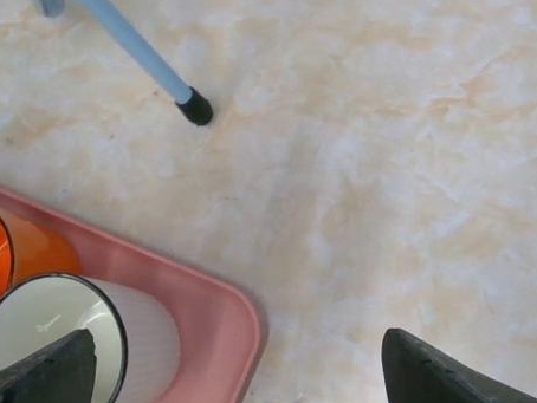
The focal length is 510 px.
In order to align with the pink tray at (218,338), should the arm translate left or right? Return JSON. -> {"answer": "left"}
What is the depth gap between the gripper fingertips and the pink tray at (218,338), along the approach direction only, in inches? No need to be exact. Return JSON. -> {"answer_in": 4}
